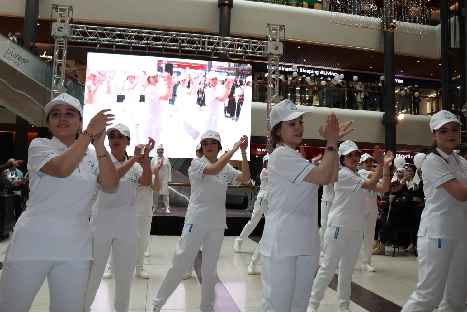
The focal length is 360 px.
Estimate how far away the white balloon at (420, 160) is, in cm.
677.7
